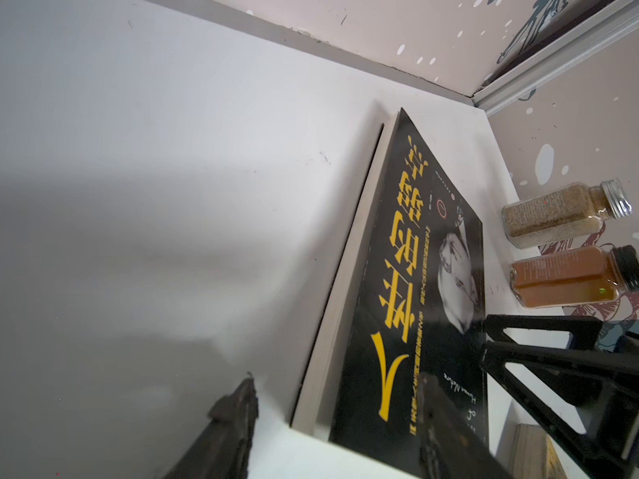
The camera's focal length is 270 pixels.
> I need to know which is nearer the camera, the spot at (485, 150) or the spot at (451, 37). Tell me briefly.
Pretty sure it's the spot at (451, 37).
> I need to know which is nearer the camera, the spot at (378, 384) or the spot at (43, 316). Tell me briefly.
Pretty sure it's the spot at (43, 316).
> I need to know which is nearer the camera, the spot at (161, 340) or the spot at (396, 447). Tell me briefly.
Pretty sure it's the spot at (161, 340).
> Please compute the straight-line distance between the spot at (451, 37) and the spot at (161, 340). Tell me briefly.
It comes to 0.420 metres.
> The spot at (396, 447) from the spot at (43, 316), distance? Tell me briefly.
Estimated: 0.136 metres.
> Checking: how far is the spot at (129, 327) from my camera right now? Tell me briefly.
The spot at (129, 327) sits about 0.092 metres away.
